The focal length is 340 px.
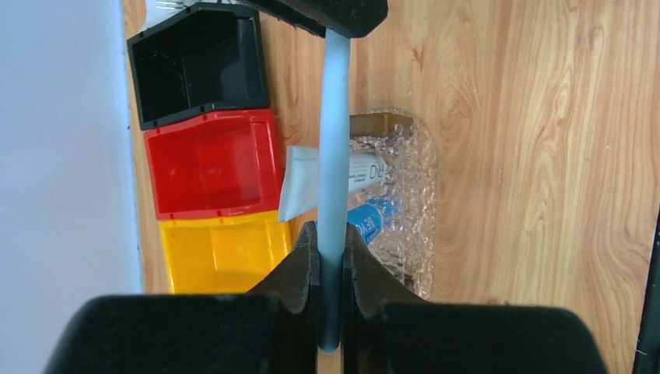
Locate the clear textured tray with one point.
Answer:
(416,195)

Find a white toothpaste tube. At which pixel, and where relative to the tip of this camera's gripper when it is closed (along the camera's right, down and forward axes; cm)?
[303,183], offset (-1.9, -2.2, 6.9)

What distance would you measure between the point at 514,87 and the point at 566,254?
0.16 m

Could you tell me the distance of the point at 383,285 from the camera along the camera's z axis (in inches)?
3.22

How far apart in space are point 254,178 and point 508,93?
31.8 cm

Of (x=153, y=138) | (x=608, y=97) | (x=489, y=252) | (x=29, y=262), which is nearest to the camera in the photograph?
(x=608, y=97)

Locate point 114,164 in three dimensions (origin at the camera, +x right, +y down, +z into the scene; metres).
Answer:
(-0.397, -0.046, 0.599)

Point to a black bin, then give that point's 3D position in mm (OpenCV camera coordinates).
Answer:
[194,65], at (-205, -181, 487)

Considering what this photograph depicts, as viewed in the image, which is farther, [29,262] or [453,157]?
[29,262]

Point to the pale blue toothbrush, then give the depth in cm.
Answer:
(335, 156), 9.4 cm

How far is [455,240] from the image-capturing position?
34.9 cm

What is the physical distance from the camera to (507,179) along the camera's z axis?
12.55 inches

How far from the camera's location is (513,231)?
32.2cm

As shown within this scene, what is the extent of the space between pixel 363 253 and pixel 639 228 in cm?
29.8

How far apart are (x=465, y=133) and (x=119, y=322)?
0.34 m

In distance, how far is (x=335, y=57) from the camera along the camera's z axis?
0.292ft

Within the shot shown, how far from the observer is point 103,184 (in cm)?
58.4

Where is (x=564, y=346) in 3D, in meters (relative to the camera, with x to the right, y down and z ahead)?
(0.022, 0.015, 0.032)

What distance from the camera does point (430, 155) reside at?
348 millimetres

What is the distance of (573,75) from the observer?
0.28 meters
